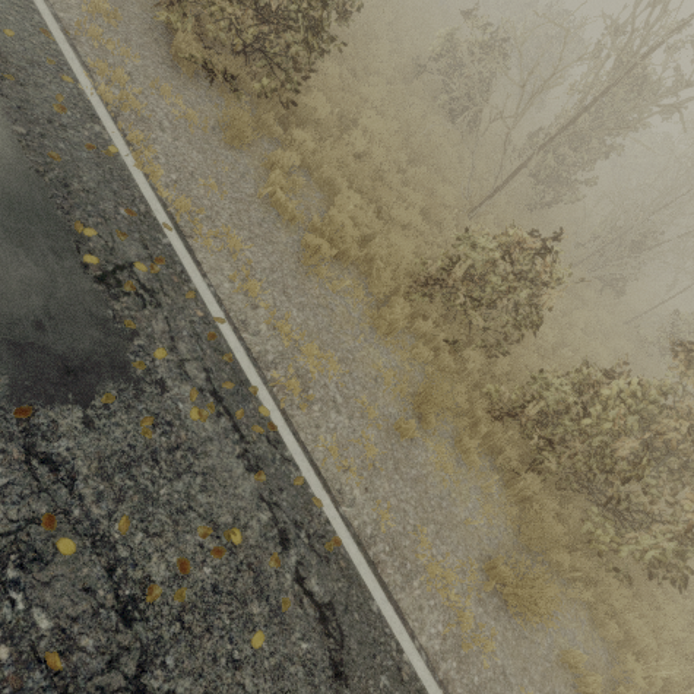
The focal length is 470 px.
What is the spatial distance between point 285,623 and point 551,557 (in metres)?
4.63

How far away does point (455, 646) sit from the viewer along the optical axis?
216 inches

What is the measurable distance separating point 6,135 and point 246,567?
211 inches

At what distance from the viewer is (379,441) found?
21.3 ft

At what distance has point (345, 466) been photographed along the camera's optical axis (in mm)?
5890

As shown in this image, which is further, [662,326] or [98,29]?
[662,326]

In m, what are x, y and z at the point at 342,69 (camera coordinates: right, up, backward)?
(-0.16, 6.93, -12.23)

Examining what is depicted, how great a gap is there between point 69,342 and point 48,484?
139 cm

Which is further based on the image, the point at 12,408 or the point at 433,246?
the point at 433,246

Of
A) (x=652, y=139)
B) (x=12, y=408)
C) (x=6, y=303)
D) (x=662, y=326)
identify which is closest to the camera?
(x=12, y=408)

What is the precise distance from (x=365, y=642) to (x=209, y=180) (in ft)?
21.4

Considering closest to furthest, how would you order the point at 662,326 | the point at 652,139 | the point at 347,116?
the point at 347,116 → the point at 662,326 → the point at 652,139

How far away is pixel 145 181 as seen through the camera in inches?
242

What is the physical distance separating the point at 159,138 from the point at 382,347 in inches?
182

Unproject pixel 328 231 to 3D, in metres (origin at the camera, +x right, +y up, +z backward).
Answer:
(-0.34, 1.88, -7.84)

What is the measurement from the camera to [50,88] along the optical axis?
5937mm

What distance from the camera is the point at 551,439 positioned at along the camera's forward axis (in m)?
7.57

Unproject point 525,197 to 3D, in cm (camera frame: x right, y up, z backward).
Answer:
(571, 476, -1590)

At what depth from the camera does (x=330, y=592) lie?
184 inches

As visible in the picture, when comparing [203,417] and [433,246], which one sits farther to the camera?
[433,246]

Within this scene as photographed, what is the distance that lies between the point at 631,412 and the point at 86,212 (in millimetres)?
7846

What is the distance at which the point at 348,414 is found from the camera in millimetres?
6421

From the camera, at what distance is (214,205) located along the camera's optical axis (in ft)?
22.8
